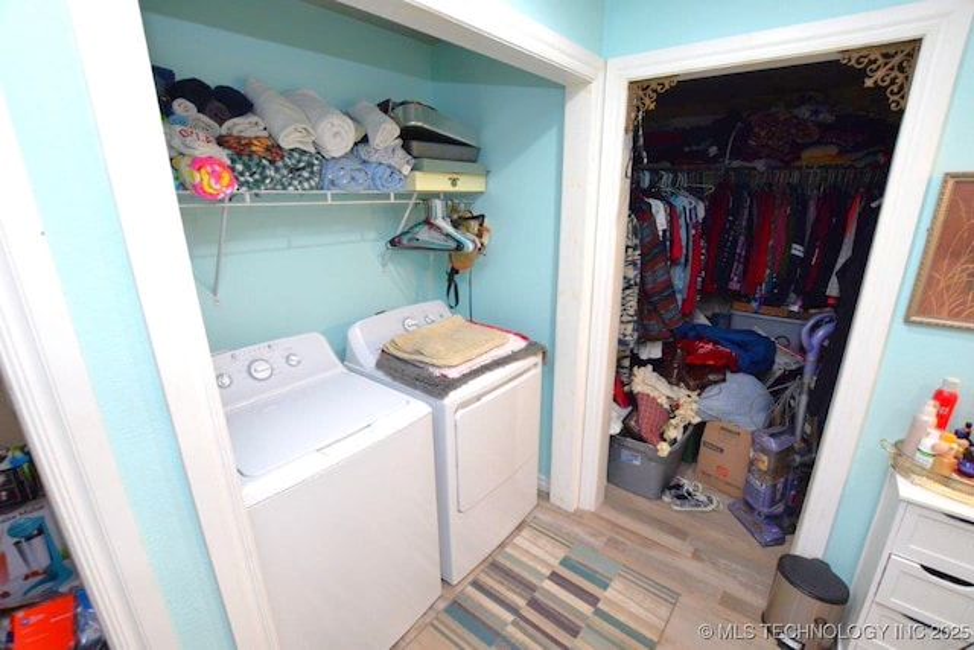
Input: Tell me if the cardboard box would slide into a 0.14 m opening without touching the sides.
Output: no
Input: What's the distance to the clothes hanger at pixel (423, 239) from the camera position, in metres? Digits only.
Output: 2.34
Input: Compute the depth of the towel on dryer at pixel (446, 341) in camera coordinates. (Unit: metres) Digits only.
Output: 2.15
